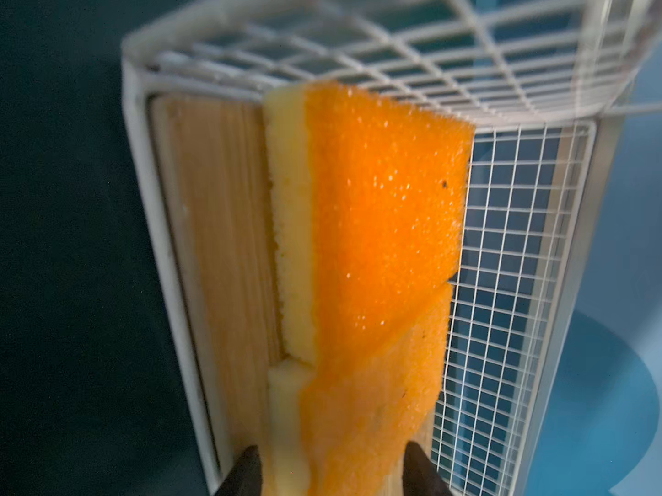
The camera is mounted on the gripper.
the point at (566, 377) camera range	11.8 in.
the point at (273, 486) camera range	3.7 in.
the point at (620, 436) camera range	11.5 in.
the point at (223, 421) camera range	3.1 in.
